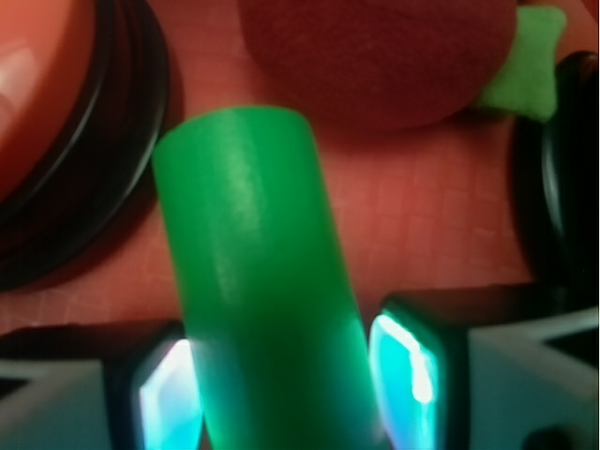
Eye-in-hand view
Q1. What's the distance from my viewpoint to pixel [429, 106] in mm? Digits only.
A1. 58

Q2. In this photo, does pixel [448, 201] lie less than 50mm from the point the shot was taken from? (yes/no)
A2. no

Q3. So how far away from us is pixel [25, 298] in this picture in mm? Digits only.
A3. 69

